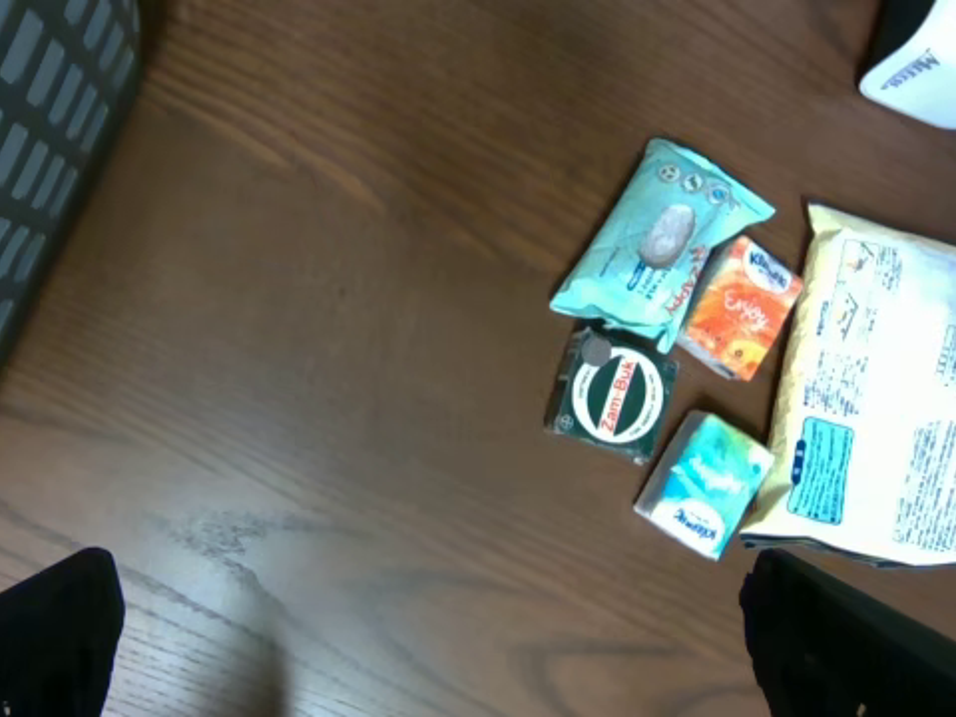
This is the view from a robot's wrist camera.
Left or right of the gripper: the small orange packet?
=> Right.
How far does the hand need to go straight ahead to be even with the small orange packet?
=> 11.4 inches.
